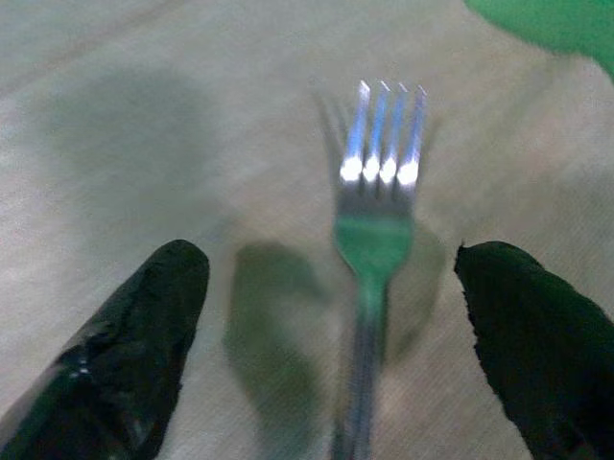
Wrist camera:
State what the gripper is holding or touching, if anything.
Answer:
The gripper is not holding anything.
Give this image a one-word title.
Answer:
Fork
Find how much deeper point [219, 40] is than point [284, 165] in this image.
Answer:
3 cm
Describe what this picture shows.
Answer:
A metal fork lies on a light beige surface between two black gripper fingers, with part of a green object in the top right corner.
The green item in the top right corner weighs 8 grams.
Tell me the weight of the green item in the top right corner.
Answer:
8 grams
